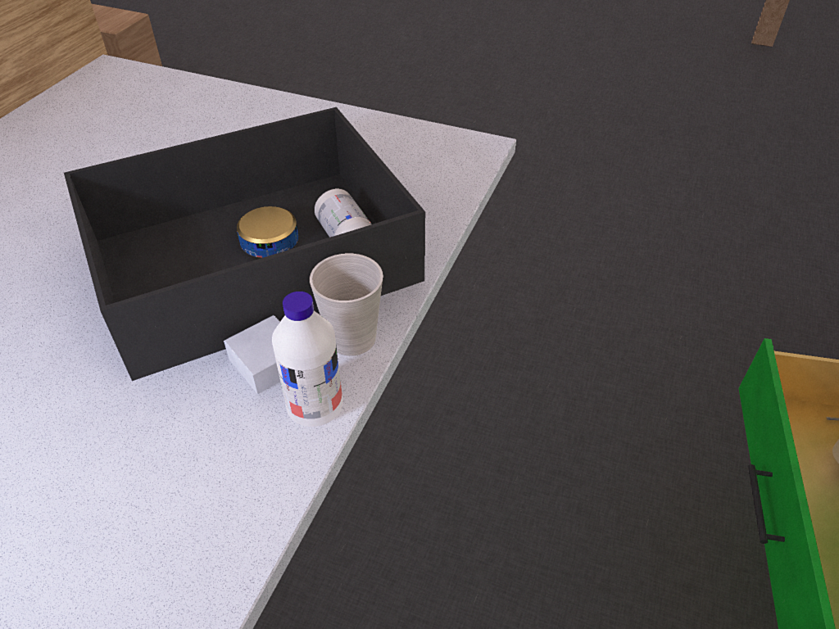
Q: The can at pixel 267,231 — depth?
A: Its depth is about 99.6 cm.
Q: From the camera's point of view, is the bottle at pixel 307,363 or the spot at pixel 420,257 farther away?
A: The spot at pixel 420,257.
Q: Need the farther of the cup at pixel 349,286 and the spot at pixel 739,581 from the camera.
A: It's the spot at pixel 739,581.
